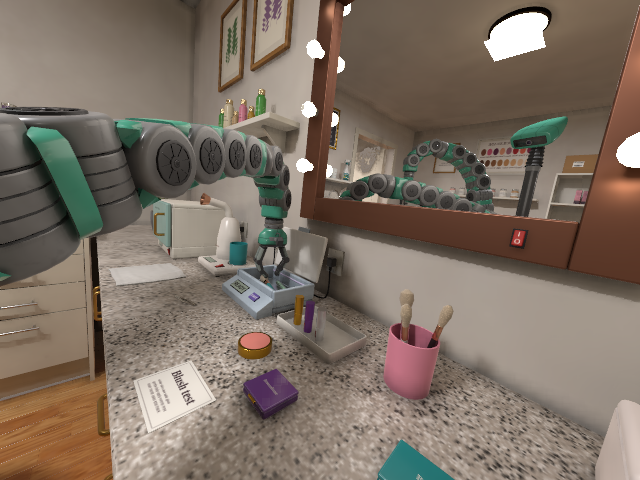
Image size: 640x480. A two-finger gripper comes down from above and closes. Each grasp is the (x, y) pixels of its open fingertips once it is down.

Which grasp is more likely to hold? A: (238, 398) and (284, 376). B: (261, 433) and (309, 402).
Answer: A

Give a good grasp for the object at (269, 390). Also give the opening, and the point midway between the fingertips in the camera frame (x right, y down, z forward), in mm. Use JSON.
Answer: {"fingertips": [[244, 405], [301, 398]], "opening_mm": 90, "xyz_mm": [-74, 260, 394]}

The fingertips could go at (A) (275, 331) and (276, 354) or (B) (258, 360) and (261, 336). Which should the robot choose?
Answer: B

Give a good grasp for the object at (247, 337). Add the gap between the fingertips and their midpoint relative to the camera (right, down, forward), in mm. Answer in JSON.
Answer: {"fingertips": [[233, 348], [276, 347]], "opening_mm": 90, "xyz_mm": [-139, 231, 527]}

